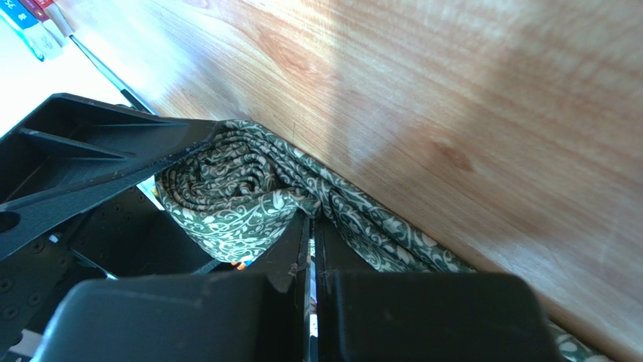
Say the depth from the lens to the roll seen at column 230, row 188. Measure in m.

0.134

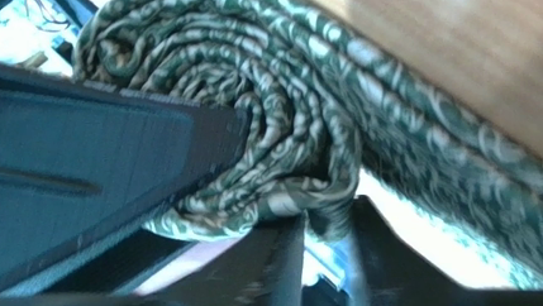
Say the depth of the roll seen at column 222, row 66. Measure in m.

0.125

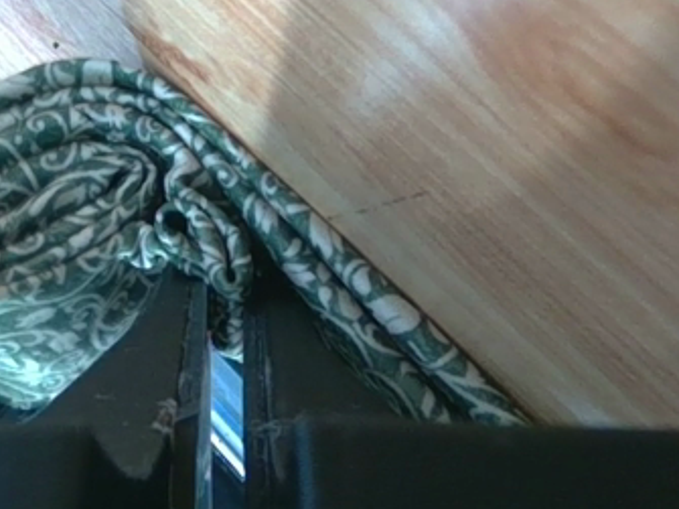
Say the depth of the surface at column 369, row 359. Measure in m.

0.114

